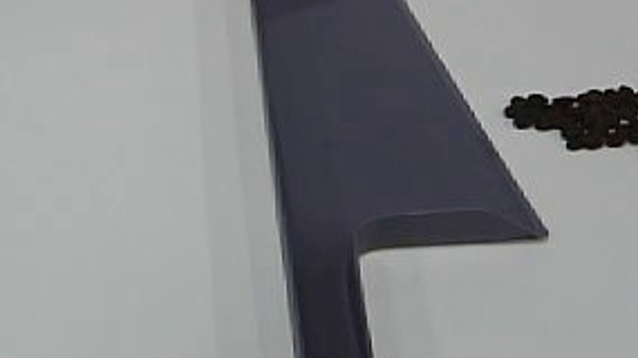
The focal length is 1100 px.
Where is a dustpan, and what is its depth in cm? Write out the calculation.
Pixel: (366, 142)
Edges: (282, 255), (539, 223)
Apparent span = √((539 - 282)² + (255 - 223)²) = 259 px
Physical span ≈ 11.7 cm
Depth = focal length · physical span / apparent span = 1100 · 11.7 / 259 = 49.7 cm
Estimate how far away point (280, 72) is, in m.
0.558
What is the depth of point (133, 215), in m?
0.497
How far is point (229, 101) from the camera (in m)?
0.547
